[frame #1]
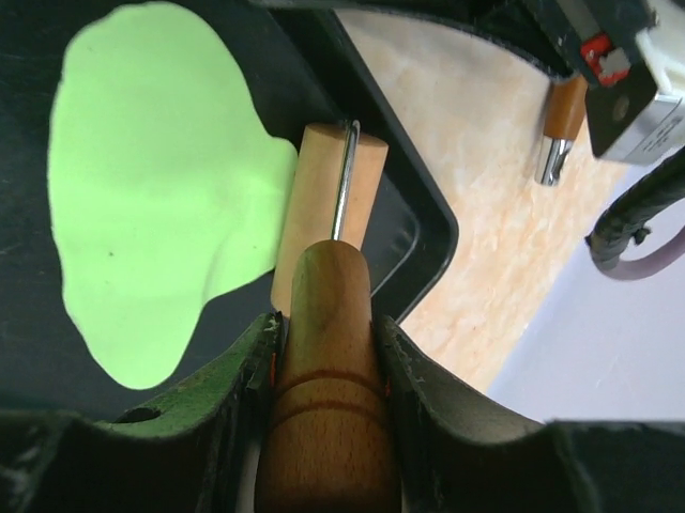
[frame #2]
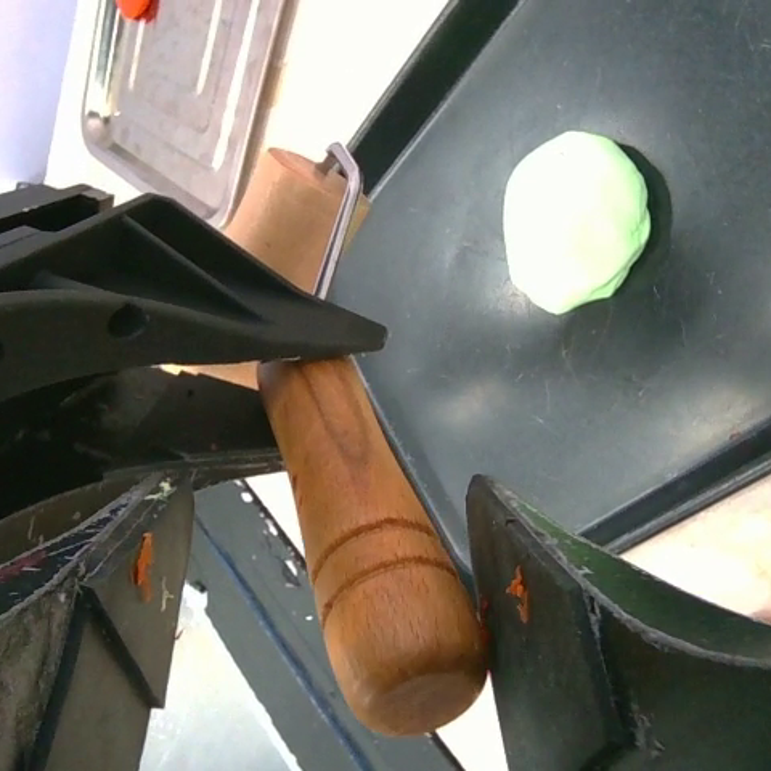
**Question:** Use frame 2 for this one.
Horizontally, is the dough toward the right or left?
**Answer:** right

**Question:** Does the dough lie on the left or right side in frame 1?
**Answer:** left

